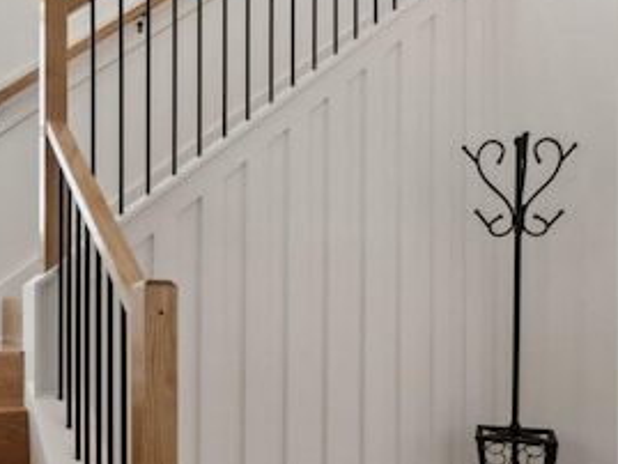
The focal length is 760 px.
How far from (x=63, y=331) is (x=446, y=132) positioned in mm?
1966

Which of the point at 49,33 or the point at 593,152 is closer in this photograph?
the point at 49,33

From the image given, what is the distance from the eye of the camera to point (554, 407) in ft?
11.1

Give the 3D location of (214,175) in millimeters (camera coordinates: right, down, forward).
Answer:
(-362, -206, 2855)

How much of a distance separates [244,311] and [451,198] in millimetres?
1143

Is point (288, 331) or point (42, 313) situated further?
point (288, 331)

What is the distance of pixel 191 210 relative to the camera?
280 centimetres

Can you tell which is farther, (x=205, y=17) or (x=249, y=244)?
(x=205, y=17)

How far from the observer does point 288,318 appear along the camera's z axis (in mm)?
2960

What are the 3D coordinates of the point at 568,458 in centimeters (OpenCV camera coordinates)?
(108, 96, 329)

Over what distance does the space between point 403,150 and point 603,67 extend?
0.84 metres

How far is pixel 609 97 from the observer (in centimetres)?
328

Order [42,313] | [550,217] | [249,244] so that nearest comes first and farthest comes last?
1. [42,313]
2. [249,244]
3. [550,217]

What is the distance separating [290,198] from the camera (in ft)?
9.88

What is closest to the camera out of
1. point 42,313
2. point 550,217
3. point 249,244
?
point 42,313

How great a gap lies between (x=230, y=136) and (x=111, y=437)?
139 cm

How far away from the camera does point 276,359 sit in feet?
9.57

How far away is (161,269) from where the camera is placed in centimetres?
271

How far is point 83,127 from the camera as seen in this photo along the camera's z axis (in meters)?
3.63

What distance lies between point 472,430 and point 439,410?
0.22 meters

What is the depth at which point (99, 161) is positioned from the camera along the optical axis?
11.9 feet

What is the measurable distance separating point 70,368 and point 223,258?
2.65ft

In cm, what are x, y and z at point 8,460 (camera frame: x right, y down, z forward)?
(-94, 71, 221)
